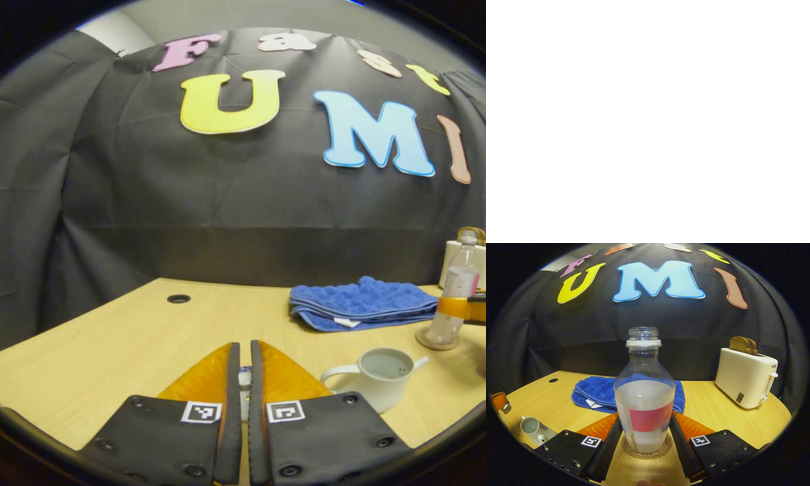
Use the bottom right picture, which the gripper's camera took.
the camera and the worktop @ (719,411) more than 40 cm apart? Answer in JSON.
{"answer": false}
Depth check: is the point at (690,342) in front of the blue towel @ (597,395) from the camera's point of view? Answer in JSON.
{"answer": false}
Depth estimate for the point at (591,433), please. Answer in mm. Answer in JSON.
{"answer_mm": 79}
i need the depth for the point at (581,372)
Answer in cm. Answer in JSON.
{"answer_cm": 51}
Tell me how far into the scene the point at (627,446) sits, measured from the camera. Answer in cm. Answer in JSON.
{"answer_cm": 13}
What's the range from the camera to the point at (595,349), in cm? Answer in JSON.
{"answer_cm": 44}
